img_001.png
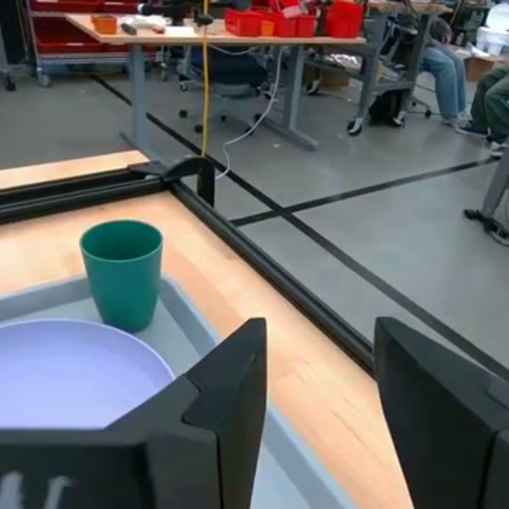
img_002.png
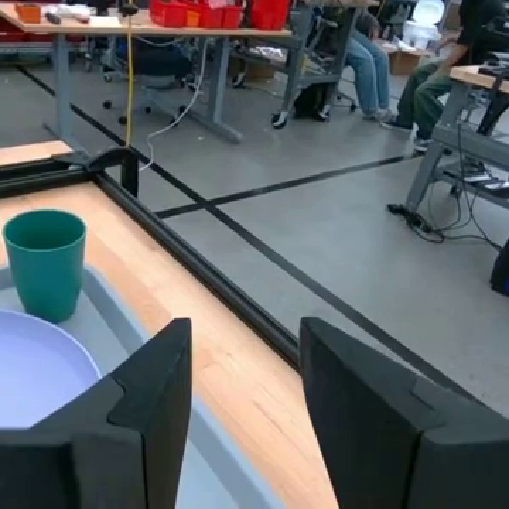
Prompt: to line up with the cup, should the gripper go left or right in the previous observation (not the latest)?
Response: left

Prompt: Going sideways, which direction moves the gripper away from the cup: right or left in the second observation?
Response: right

